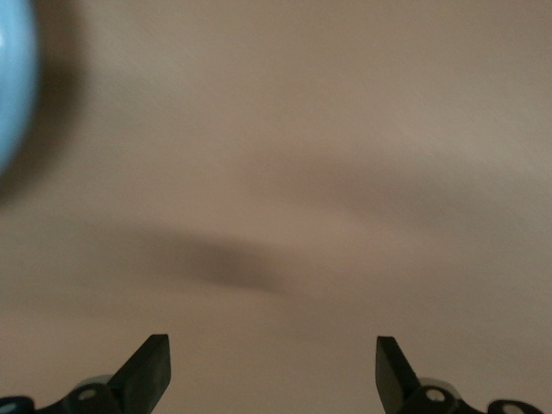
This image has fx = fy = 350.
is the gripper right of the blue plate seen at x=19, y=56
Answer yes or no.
yes
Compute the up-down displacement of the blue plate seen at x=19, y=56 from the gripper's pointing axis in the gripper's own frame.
0.137 metres up
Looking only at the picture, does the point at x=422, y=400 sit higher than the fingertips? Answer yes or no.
no
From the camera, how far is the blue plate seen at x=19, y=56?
roughly 0.159 metres
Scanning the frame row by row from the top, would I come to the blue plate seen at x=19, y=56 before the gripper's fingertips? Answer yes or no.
yes
